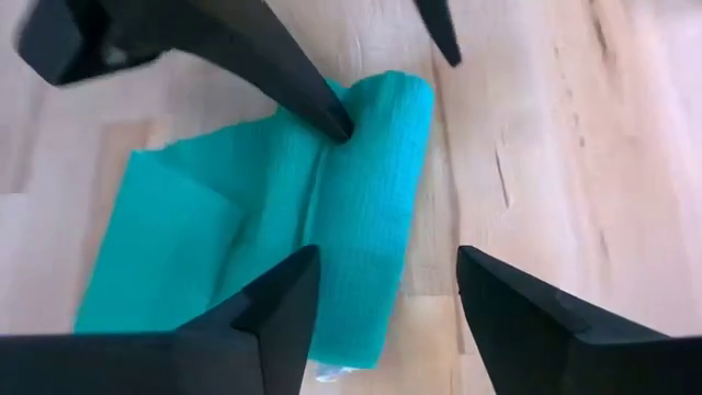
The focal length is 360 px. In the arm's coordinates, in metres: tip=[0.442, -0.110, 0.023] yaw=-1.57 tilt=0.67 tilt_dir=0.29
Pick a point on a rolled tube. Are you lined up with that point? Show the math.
Rolled tube: at (377, 209)
Where the gripper would land, going straight down: (399, 265)
Error right in the picture ≈ -0.007 m
Error up in the picture ≈ 0.020 m
Picture right, in the arm's axes = (cos(yaw), sin(yaw)) = (cos(-1.57), sin(-1.57)) = (0.001, -1.000)
Picture up, in the arm's axes = (-sin(yaw), cos(yaw)) = (1.000, 0.001)
Move = error right × picture right + error up × picture up = -0.007 × (0.001, -1.000) + 0.020 × (1.000, 0.001) = (0.020, 0.007) m
New position = tip + move = (0.442, -0.110) + (0.020, 0.007) = (0.462, -0.103) m
Length of the move = √(0.020² + 0.007²) = 0.021 m
Lined up (within 0.02 m)? 0.021 ≥ 0.02, so no
